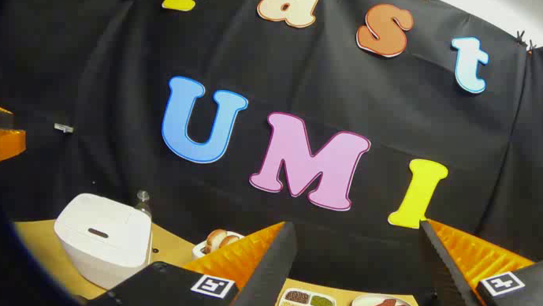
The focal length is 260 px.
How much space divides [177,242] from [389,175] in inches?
32.77

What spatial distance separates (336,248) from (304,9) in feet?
3.35

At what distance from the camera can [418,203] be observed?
77.7 cm

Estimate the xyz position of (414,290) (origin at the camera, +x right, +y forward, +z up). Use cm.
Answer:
(51.1, 79.6, -70.0)

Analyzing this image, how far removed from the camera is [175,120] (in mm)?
905

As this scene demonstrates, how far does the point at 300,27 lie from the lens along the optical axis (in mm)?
832

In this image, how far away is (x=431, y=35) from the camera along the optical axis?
751mm

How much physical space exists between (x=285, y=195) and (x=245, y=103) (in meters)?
0.38

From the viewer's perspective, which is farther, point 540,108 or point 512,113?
point 512,113

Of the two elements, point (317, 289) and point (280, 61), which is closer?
point (317, 289)

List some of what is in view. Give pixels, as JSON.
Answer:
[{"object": "white divided dish", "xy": [308, 303]}, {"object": "rice cooker", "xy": [103, 246]}, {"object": "bowl", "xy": [217, 242]}]

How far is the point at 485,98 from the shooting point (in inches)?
28.21

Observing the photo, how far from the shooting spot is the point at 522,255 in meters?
0.50

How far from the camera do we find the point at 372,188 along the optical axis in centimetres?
80.1

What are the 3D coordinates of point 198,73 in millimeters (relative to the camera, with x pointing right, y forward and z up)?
(-294, 898, 317)

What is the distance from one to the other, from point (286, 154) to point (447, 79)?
27.08 inches

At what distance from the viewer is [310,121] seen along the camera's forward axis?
2.714 feet
